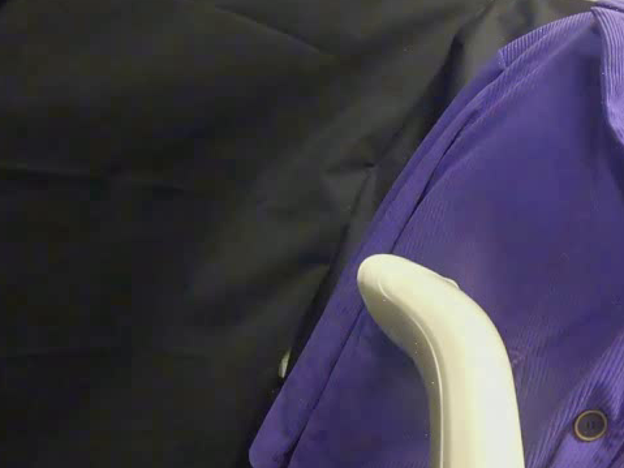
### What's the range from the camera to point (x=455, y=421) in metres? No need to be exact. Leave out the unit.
0.11

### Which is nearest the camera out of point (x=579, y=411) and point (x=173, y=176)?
point (x=579, y=411)

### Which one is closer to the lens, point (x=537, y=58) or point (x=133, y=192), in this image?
point (x=537, y=58)

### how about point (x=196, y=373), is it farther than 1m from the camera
No.

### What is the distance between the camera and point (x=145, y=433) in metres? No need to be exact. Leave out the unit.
0.77

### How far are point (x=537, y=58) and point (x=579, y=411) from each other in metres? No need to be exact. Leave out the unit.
0.33

